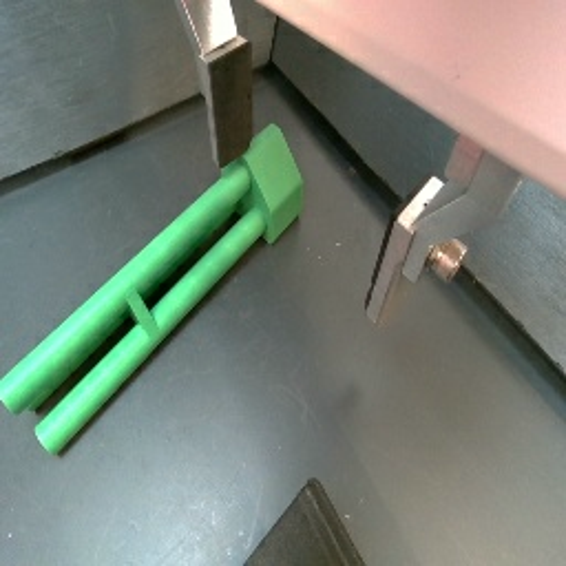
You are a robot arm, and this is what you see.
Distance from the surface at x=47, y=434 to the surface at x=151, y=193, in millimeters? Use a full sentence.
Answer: Going straight from the surface at x=151, y=193 to the surface at x=47, y=434 covers 116 millimeters.
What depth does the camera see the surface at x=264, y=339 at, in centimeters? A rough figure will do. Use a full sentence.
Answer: The surface at x=264, y=339 appears at a camera distance of 17 centimeters.
